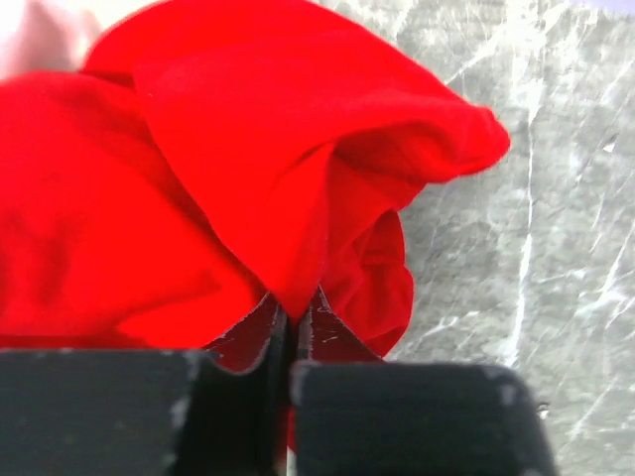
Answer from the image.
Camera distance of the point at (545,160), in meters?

Judging by eye, the point at (545,160) is 0.272 meters from the camera.

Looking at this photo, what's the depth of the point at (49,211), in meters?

Seen from the camera, the point at (49,211) lies at a depth of 0.145 meters.

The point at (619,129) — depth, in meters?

The depth of the point at (619,129) is 0.270 meters.

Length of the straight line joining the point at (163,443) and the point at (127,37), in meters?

Straight-line distance, the point at (163,443) to the point at (127,37): 0.175 meters.

